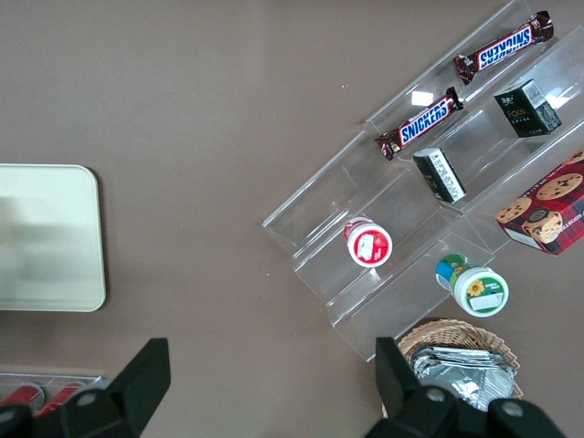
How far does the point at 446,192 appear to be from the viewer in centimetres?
44.6

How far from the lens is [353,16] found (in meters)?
0.55

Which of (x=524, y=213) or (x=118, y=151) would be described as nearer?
(x=524, y=213)

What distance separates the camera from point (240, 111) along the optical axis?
1.892ft

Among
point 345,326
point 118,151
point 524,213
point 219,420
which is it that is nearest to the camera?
point 524,213

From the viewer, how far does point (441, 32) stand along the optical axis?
1.818 feet

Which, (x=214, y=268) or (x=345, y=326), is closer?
(x=345, y=326)

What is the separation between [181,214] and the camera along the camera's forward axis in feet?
1.99

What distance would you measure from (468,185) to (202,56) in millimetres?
465

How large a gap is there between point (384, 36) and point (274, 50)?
0.17 m

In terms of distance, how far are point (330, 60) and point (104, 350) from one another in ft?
2.09

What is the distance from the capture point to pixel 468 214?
19.63 inches

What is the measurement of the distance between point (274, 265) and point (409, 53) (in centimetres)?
40.1

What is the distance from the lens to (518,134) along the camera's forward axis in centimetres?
49.0

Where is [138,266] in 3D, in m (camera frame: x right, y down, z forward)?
(-0.275, 0.087, 0.626)

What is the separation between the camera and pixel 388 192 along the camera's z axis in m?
0.59

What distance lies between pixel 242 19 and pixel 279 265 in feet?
1.29

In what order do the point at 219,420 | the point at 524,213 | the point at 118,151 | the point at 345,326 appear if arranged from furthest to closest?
the point at 219,420 > the point at 118,151 > the point at 345,326 > the point at 524,213

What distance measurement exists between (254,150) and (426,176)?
0.27m

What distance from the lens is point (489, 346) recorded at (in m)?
0.59

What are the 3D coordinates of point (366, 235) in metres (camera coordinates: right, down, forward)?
(0.079, 0.022, 0.415)

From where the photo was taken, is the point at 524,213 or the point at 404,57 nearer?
the point at 524,213

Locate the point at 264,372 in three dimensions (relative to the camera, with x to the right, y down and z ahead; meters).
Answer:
(-0.061, 0.284, 0.657)
